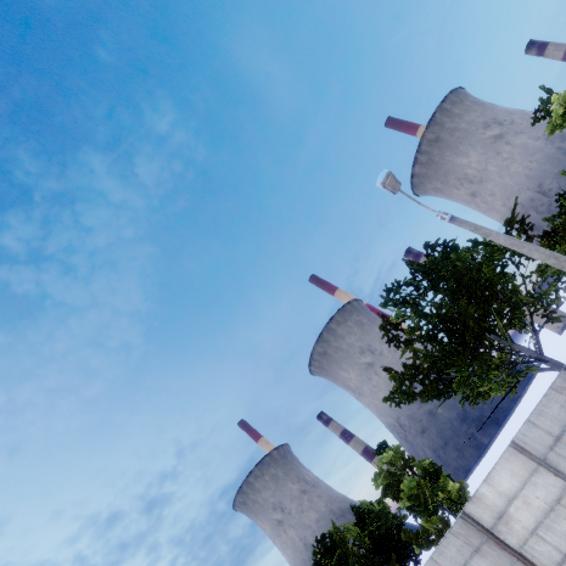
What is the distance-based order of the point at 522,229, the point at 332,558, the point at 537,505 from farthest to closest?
the point at 332,558, the point at 522,229, the point at 537,505

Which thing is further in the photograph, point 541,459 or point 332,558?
point 332,558

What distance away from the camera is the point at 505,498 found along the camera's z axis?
38.2 ft

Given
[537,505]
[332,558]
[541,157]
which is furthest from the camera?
[541,157]

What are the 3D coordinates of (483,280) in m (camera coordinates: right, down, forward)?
(9.55, 0.02, 18.45)

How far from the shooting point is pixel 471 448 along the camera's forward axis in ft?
233

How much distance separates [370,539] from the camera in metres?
20.6

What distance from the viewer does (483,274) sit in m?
18.3

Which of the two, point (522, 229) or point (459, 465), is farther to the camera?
point (459, 465)

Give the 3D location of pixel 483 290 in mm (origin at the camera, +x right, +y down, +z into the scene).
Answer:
(9440, 475, 18179)

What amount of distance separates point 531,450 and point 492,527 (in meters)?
2.86

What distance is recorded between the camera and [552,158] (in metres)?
75.3

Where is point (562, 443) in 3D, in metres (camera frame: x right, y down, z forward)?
(8.39, 4.86, 11.09)

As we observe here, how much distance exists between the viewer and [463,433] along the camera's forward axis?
240 feet

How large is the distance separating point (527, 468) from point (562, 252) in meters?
8.77

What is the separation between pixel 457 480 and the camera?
237 ft

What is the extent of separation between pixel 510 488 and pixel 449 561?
3.32 meters

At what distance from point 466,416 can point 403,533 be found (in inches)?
2619

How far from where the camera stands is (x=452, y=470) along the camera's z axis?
7332 centimetres

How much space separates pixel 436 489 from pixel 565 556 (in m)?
6.94

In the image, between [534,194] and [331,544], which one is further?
[534,194]

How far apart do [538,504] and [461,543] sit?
278 cm

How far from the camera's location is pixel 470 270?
16826mm
